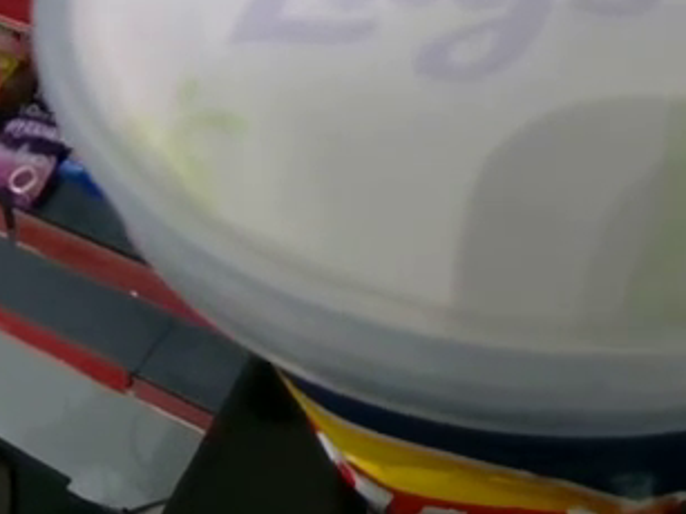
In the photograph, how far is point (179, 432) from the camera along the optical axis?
120.2 cm

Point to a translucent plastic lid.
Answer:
(582,117)

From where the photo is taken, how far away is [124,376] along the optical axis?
1.211 metres

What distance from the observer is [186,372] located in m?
1.179

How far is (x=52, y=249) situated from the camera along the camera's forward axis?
0.856m

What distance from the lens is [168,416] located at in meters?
1.214

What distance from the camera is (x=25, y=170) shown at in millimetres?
863

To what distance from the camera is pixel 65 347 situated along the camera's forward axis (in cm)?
125.2
